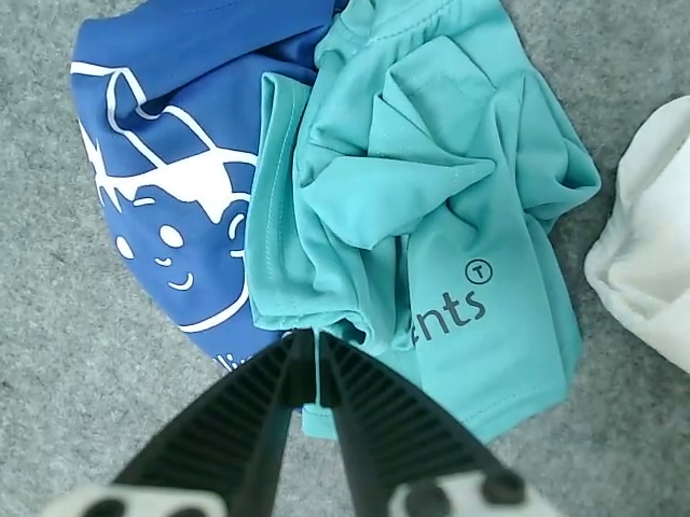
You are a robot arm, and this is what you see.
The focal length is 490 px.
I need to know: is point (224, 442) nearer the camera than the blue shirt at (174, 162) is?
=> Yes
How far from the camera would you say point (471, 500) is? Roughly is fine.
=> Somewhere near 7 cm.
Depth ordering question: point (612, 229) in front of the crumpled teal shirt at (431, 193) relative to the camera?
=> No
